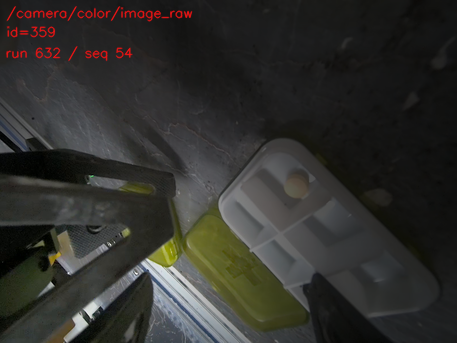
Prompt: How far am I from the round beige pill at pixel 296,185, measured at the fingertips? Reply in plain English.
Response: roughly 0.054 meters

